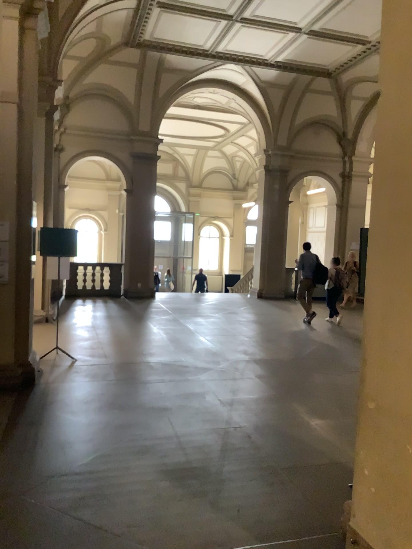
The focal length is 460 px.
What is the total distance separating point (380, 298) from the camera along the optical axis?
2.27 metres

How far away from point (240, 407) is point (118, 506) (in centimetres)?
201

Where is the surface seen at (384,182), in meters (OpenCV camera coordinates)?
(0.88, -0.43, 2.27)

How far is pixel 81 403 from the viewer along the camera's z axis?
4.59 metres

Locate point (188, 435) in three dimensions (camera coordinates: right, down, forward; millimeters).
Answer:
(-140, 1436, 3953)

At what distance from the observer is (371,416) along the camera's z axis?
227 centimetres

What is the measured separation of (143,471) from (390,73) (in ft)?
9.70

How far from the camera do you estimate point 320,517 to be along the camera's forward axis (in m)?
2.84

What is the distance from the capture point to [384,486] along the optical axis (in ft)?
7.09

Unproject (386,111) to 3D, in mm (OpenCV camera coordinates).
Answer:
(874, -758, 2217)

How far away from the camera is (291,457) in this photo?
3633mm

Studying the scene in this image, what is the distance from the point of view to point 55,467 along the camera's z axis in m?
3.31

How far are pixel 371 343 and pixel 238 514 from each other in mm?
1409

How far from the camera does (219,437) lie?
3.93 meters

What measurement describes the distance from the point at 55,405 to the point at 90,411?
37 cm

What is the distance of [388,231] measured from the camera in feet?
7.26
